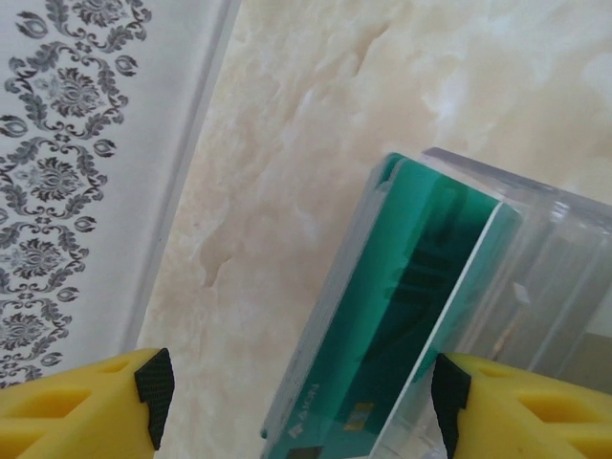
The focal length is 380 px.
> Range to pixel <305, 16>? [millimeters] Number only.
215
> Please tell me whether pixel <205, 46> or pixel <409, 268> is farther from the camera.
pixel <205, 46>
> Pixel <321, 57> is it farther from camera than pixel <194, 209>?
no
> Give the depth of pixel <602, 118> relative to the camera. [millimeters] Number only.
127
